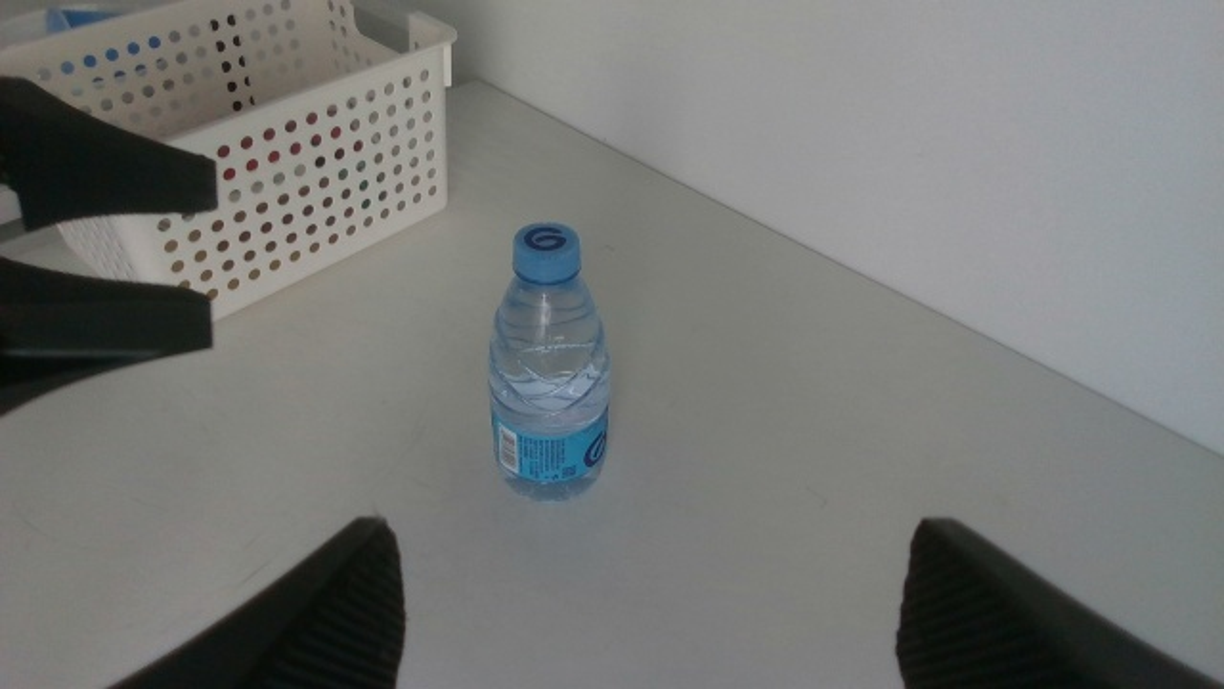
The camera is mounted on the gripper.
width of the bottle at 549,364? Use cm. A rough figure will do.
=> 6 centimeters.
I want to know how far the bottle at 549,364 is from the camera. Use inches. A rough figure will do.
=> 16 inches.
